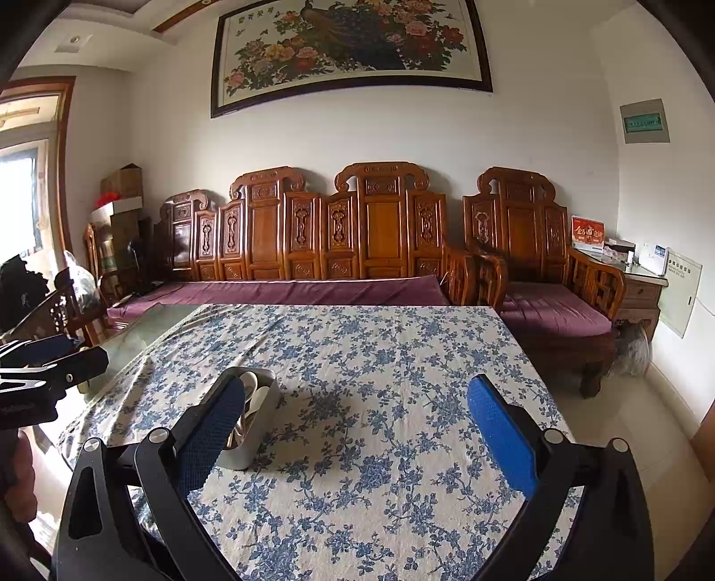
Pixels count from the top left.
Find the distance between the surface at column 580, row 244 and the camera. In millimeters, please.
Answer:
1256 millimeters.
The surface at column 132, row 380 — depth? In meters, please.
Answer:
0.526 meters.
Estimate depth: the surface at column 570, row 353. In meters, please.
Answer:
0.866 meters.
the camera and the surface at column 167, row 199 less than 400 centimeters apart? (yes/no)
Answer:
Yes.
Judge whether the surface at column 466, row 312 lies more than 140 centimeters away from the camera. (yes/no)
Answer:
No.
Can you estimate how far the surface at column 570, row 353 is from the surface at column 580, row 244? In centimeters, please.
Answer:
85.7 centimeters.
